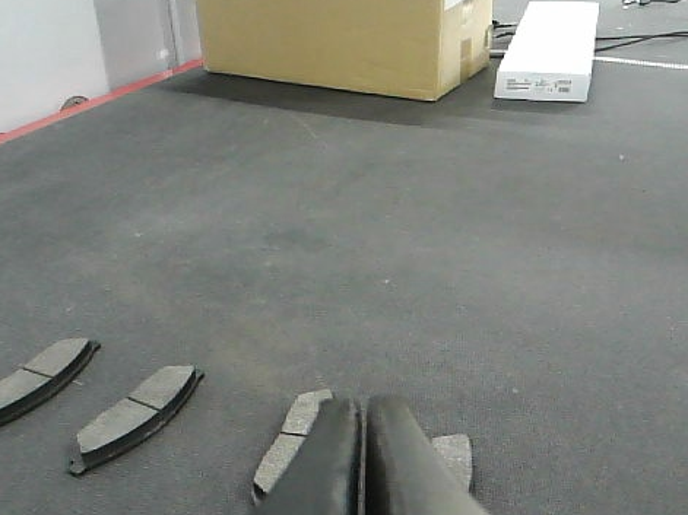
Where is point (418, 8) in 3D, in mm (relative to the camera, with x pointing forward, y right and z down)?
(1081, 111, -371)

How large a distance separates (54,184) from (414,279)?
0.49 m

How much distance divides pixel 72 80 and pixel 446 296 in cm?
84.4

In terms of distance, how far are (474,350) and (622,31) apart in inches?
47.12

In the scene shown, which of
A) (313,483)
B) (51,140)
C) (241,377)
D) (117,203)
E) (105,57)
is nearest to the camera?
(313,483)

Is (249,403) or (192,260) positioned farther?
(192,260)

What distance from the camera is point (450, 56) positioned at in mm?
1139

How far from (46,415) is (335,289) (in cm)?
25.5

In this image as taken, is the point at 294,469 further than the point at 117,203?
No

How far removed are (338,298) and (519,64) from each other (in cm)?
66.4

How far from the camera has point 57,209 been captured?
82.9 cm

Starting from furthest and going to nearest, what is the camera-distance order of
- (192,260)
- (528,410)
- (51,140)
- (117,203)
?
(51,140) > (117,203) > (192,260) > (528,410)

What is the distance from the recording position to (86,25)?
3.986 ft

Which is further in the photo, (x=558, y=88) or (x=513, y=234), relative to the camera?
(x=558, y=88)

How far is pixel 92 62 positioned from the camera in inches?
48.69

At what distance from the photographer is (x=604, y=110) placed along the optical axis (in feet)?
3.52

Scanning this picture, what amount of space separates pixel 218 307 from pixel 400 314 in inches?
6.27

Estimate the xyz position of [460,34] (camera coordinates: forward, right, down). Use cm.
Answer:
(115.5, 18.6, -35.6)

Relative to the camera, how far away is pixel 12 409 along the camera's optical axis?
51.5 centimetres

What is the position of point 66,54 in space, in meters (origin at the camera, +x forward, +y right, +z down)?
(1.183, -0.443, -0.325)

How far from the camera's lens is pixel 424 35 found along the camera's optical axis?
1095 millimetres

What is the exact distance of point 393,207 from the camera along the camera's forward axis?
801mm

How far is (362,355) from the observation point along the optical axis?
0.56 m
